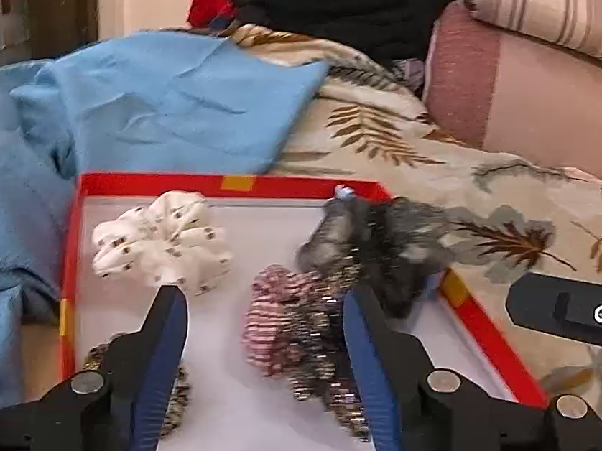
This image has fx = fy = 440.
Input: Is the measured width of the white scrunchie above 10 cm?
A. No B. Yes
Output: A. No
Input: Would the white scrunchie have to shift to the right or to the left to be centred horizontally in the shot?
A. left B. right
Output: B. right
